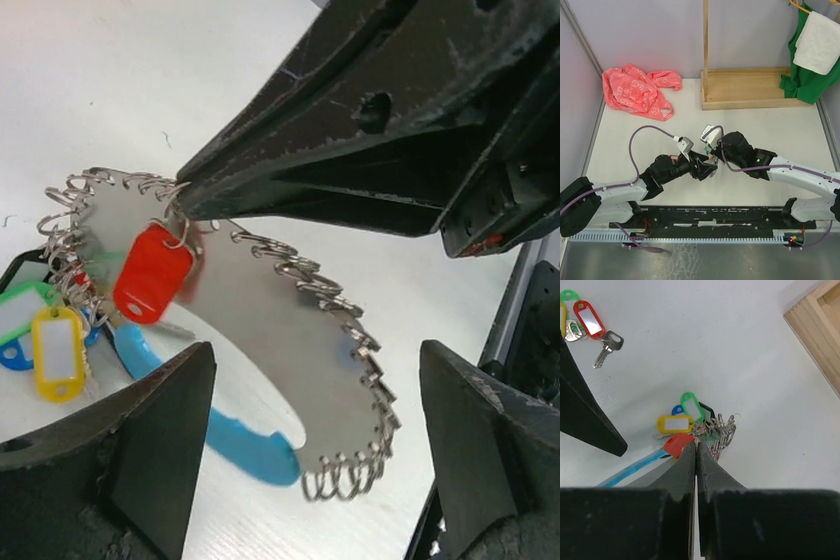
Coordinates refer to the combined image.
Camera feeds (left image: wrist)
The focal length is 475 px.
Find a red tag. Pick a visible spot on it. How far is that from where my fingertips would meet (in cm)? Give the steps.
Where the fingertips would meet: pixel (314, 351), depth: about 14.9 cm
Red tag: pixel (152, 273), depth: about 17.1 cm
Ahead = object depth - fingertip depth = 17.1 - 14.9 = 2.2 cm
Right of the fingertips: about -5.9 cm
Down from the fingertips: about -2.5 cm
Distance = sqrt(ahead^2 + right^2 + down^2) = sqrt(2.2^2 + (-5.9)^2 + (-2.5)^2) = 6.8 cm
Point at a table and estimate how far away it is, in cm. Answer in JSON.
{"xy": [73, 85], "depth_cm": 35.3}
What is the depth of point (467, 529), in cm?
10.0
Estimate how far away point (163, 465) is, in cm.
9.8
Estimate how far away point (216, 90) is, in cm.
42.8
